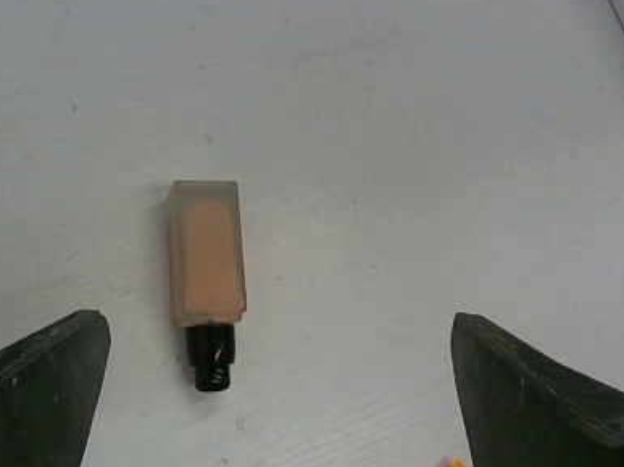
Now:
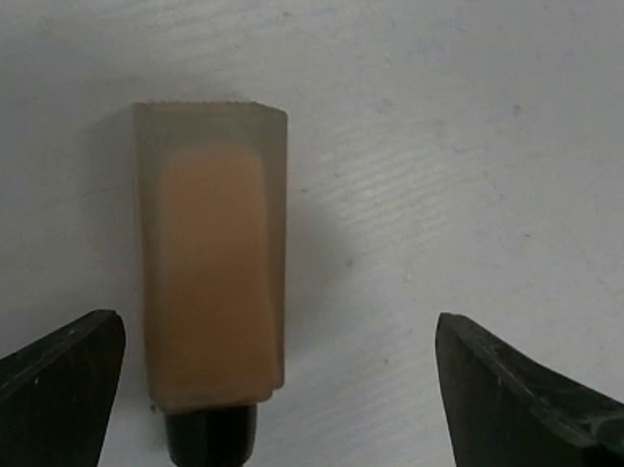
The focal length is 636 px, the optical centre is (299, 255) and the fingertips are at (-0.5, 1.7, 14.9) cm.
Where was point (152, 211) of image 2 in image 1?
[180, 227]
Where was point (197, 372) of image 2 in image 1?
[202, 299]
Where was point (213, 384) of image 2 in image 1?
[211, 307]
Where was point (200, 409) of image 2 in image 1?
[204, 324]
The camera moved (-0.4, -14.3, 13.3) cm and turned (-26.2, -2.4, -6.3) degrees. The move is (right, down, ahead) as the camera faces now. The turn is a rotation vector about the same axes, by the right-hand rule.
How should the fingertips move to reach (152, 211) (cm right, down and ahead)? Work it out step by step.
Same point in image 1: (180, 227)
Lens distortion: small
Without the rotation = (180, 227) rotated by (26.2, 2.4, 6.3) degrees = (215, -106)
Disparity in y = -106 - 211 = -317 px
Pixels from centre = -106 - 255 = -361 px
Depth = (focal length * move down - pixels from centre * move ahead) / disparity = (636 * (-14.3) - (-361) * 13.3) / (-317) = (-9094.8 - (-4801.3)) / (-317) = -4293.5 / (-317) = 13.5 cm
Right of the camera = (x - centre x) * depth / focal length = (152 - 299) * 13.5 / 636 = -3.1 cm
Down from the camera = (y - centre y) * depth / focal length = (211 - 255) * 13.5 / 636 = -0.9 cm
From the fingertips = (right, down, depth) - fingertips = (-3.1, -0.9, 13.5) - (-0.5, 1.7, 14.9) = (-2.6, -2.6, -1.4) cm
Between the fingers? no
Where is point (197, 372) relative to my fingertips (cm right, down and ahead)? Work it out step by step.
Same point in image 1: (202, 299)
Lens distortion: small
Without the rotation = (202, 299) rotated by (26.2, 2.4, 6.3) degrees = (235, -15)
Disparity in y = -15 - 372 = -387 px
Pixels from centre = -15 - 255 = -270 px
Depth = (focal length * move down - pixels from centre * move ahead) / disparity = (636 * (-14.3) - (-270) * 13.3) / (-387) = (-9094.8 - (-3591)) / (-387) = -5503.8 / (-387) = 14.2 cm
Right of the camera = (x - centre x) * depth / focal length = (197 - 299) * 14.2 / 636 = -2.3 cm
Down from the camera = (y - centre y) * depth / focal length = (372 - 255) * 14.2 / 636 = 2.6 cm
From the fingertips = (right, down, depth) - fingertips = (-2.3, 2.6, 14.2) - (-0.5, 1.7, 14.9) = (-1.8, 0.9, -0.7) cm
Between the fingers? yes
